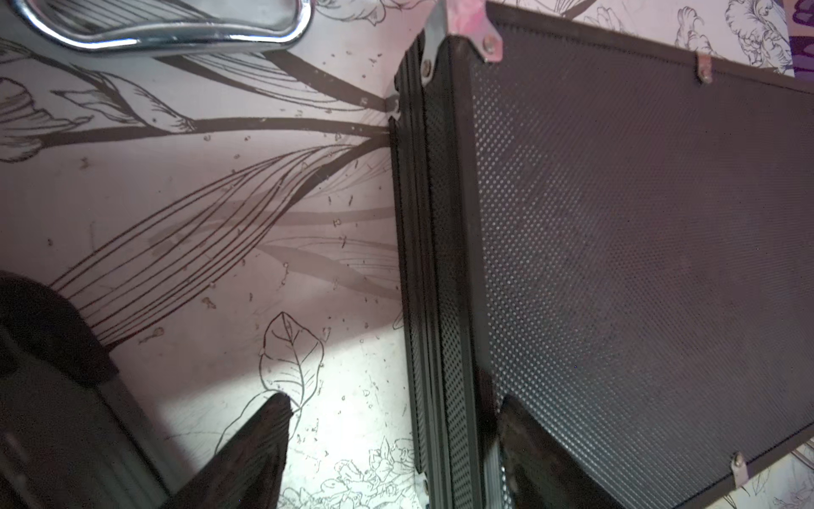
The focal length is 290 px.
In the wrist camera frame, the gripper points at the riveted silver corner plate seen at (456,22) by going up.
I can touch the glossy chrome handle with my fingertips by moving 8.4 cm left, 10.9 cm up and 8.3 cm forward.
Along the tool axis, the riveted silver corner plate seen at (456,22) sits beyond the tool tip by 5.4 cm.
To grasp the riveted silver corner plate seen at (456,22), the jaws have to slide right.
